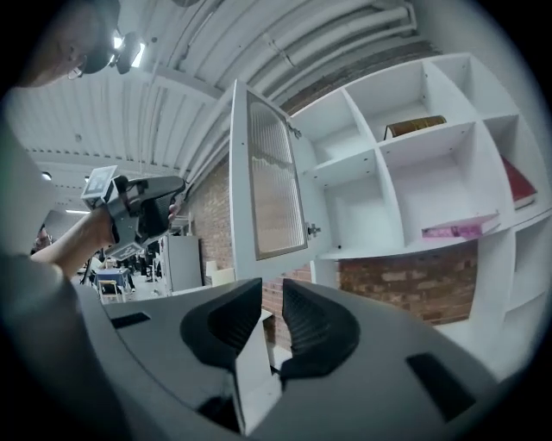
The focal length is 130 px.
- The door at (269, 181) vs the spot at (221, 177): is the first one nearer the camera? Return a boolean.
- true
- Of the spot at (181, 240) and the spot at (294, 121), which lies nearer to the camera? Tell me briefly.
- The spot at (294, 121) is closer.
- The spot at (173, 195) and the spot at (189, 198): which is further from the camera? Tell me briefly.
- The spot at (189, 198) lies farther out.
